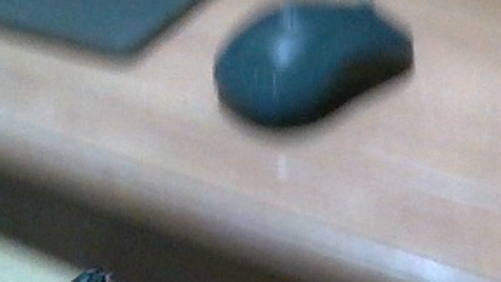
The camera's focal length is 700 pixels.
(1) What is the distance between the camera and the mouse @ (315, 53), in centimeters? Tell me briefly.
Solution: The depth of the mouse @ (315, 53) is 28.9 cm.
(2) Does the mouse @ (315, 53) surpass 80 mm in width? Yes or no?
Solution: no
